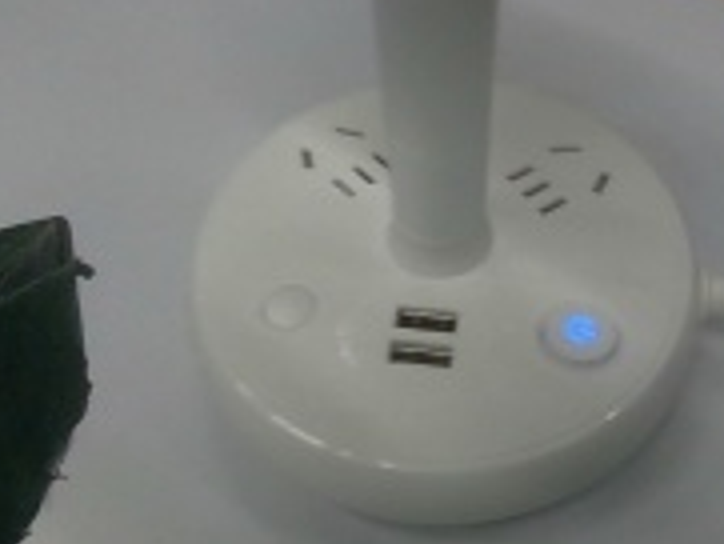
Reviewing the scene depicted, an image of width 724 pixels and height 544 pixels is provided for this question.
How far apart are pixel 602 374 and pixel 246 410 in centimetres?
7.3

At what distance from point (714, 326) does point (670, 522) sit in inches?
2.11

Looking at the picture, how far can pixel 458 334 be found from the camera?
185 mm

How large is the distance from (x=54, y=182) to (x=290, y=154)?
0.276 ft

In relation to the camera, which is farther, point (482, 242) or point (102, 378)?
point (102, 378)

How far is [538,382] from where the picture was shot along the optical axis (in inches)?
6.95

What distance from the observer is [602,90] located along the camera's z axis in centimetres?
27.1

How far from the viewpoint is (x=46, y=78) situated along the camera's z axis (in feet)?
0.963

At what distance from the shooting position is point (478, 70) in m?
0.153

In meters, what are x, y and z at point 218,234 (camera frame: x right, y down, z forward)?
(-0.033, -0.009, 0.207)

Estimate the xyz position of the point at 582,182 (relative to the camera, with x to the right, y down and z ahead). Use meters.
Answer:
(0.053, -0.022, 0.207)

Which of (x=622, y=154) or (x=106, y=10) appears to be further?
(x=106, y=10)

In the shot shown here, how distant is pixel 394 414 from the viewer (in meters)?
0.175

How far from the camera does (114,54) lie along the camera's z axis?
0.299m

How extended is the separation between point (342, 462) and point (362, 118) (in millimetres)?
94

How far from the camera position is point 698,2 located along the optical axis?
29.4 cm

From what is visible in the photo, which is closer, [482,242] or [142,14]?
[482,242]
